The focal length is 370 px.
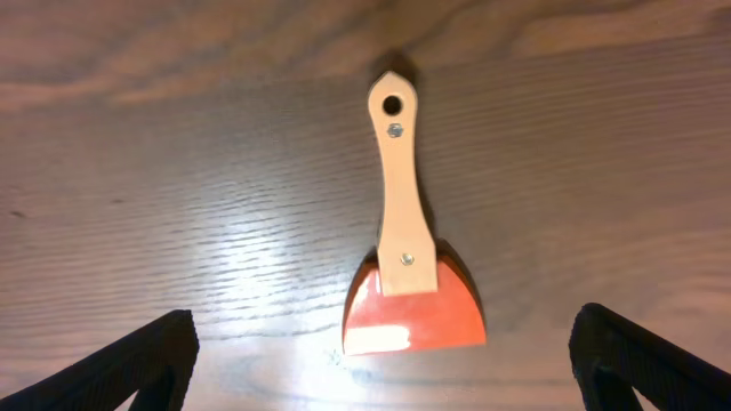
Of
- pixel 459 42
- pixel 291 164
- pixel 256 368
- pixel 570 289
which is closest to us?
pixel 459 42

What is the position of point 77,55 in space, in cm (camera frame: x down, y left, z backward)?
(-7.9, 15.2, -19.5)

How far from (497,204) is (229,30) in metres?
0.18

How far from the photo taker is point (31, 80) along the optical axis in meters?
0.20

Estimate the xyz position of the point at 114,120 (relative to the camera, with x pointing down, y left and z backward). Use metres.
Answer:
(-0.047, 0.139, -0.207)

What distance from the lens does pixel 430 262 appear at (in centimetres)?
21.8

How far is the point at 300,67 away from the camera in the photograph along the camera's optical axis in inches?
7.79

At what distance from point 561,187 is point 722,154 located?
0.09 m

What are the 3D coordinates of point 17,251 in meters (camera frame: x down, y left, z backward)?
(0.031, 0.220, -0.234)

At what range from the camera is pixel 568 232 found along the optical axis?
0.23 metres

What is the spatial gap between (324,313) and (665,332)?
0.775 feet

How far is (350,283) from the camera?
9.54 inches

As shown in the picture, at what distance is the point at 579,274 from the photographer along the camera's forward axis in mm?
239

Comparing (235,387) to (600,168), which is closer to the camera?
(600,168)

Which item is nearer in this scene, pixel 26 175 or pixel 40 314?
pixel 26 175

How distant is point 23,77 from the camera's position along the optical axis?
199 mm

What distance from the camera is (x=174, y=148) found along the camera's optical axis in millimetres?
212

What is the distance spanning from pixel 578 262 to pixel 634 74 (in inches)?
4.50

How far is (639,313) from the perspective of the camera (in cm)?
25.0

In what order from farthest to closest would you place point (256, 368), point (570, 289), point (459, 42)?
1. point (256, 368)
2. point (570, 289)
3. point (459, 42)

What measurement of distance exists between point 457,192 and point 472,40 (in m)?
0.08

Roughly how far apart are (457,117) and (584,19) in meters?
0.08

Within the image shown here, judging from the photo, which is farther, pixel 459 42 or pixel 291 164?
pixel 291 164
